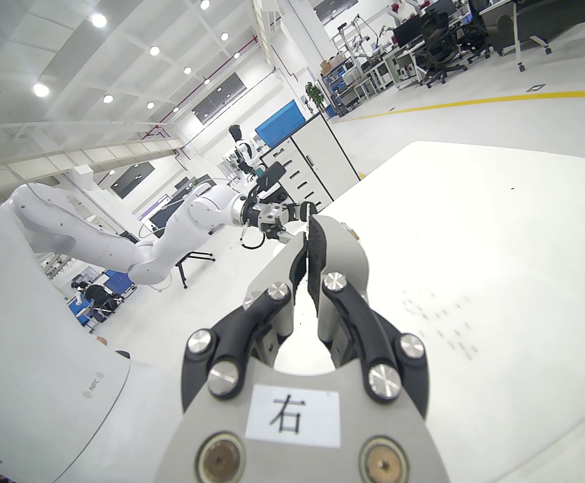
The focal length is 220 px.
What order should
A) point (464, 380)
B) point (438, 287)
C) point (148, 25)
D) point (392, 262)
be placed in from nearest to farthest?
1. point (464, 380)
2. point (438, 287)
3. point (392, 262)
4. point (148, 25)

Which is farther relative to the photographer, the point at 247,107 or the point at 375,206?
the point at 247,107

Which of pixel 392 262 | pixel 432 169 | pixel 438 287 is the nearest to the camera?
pixel 438 287

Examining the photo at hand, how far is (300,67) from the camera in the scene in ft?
19.331

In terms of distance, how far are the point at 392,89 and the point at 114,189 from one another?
7748mm

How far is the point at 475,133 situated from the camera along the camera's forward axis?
1.819 meters

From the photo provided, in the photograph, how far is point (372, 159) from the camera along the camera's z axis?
2.836m

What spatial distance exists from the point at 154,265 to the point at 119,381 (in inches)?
11.90

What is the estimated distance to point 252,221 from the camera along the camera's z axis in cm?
48.2

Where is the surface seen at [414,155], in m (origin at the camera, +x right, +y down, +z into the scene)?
(0.330, -0.210, 0.612)

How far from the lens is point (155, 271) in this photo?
22.48 inches

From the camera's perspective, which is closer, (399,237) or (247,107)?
(399,237)

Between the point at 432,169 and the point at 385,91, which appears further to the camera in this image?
the point at 385,91

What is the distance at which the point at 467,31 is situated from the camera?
3127 mm

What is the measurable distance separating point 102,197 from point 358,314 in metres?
6.099

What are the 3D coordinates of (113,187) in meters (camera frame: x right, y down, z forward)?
(-5.125, -1.161, 5.730)

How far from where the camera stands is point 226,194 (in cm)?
50.2

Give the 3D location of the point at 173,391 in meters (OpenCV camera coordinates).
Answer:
(-0.223, 0.289, 0.365)

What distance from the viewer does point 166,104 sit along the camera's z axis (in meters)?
5.758

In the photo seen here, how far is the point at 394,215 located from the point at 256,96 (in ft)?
22.449

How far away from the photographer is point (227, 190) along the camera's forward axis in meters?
0.511

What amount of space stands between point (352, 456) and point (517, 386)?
242mm

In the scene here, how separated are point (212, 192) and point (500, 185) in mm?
551
